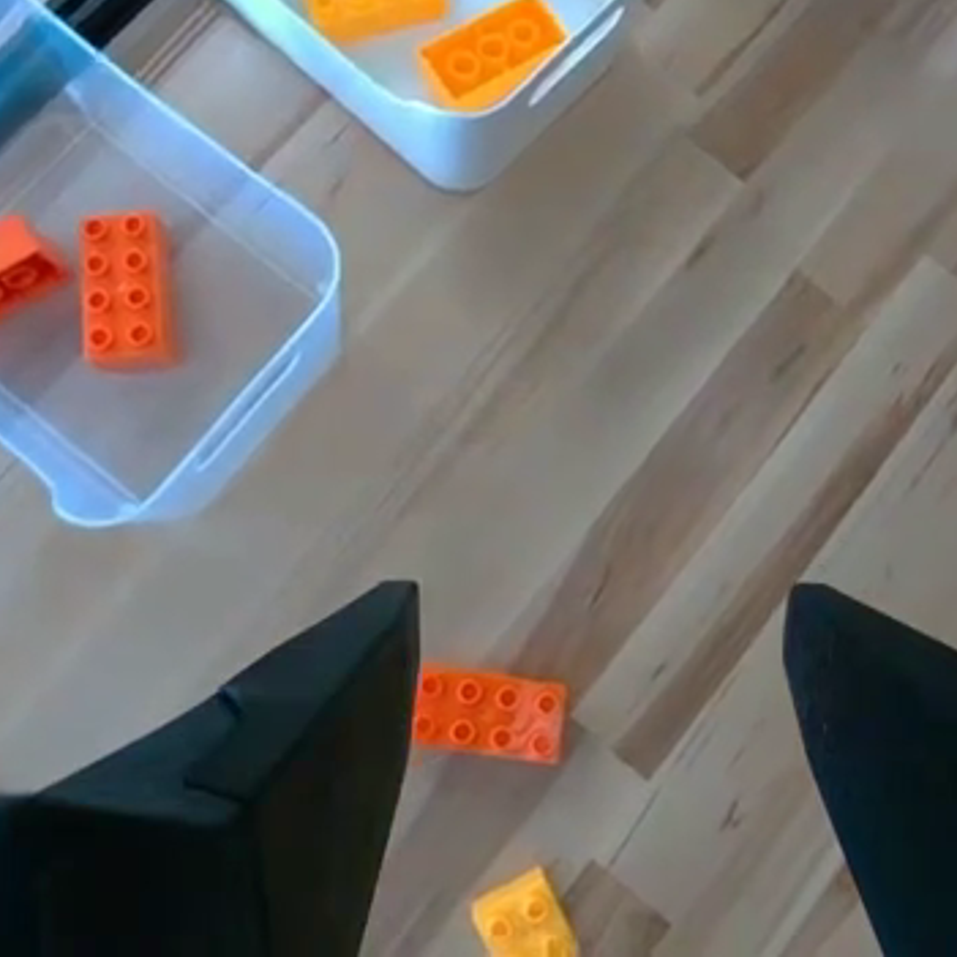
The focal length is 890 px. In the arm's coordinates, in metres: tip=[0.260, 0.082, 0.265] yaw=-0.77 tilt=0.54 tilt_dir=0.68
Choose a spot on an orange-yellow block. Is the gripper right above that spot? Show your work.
Orange-yellow block: pixel (481, 58)
Going straight down, the gripper lands at: (519, 639)
Error right in the image ~ -0.018 m
Error up in the image ~ 0.256 m
Image right, in the arm's axes = (cos(yaw), sin(yaw)) = (cos(-0.77), sin(-0.77)) = (0.718, -0.696)
Image up, in the arm's axes = (-sin(yaw), cos(yaw)) = (0.696, 0.718)
Move = error right * image right + error up * image up = -0.018 * (0.718, -0.696) + 0.256 * (0.696, 0.718) = (0.165, 0.196) m
New position = tip + move = (0.260, 0.082) + (0.165, 0.196) = (0.425, 0.278) m
Length of the move = sqrt(0.165**2 + 0.196**2) = 0.256 m
Lined up (within 0.02 m)? 0.256 >= 0.02, so no
